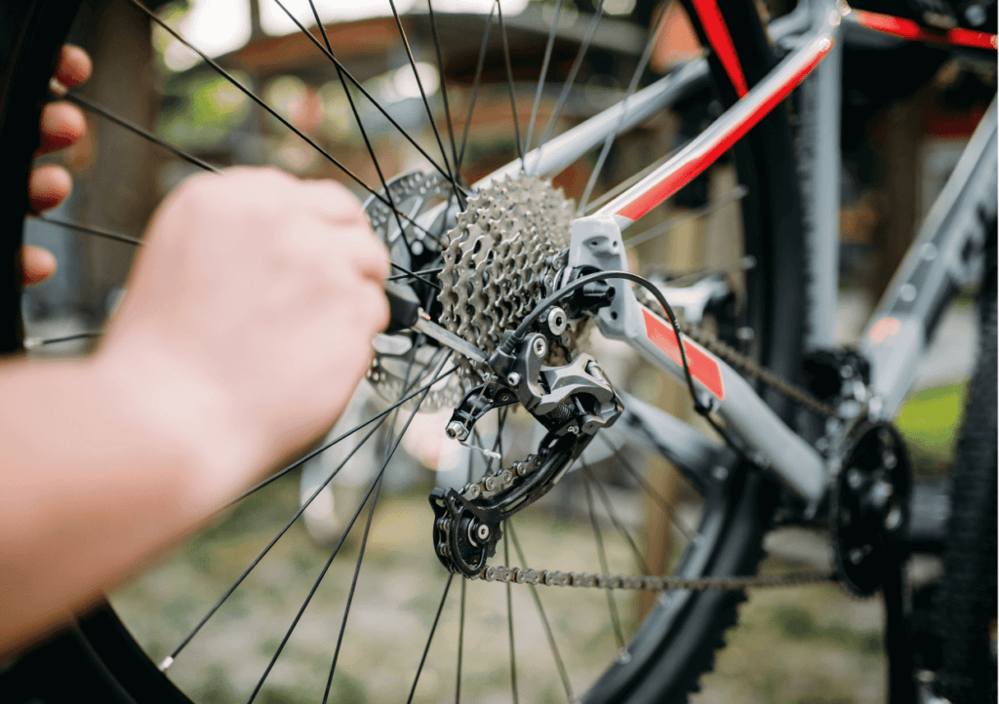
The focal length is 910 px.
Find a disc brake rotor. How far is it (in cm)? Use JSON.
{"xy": [417, 255], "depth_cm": 59.4}
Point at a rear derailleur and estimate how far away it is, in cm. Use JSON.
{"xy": [562, 443], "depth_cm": 55.2}
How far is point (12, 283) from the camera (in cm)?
57.1
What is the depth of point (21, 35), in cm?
51.2
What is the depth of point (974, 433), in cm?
76.8
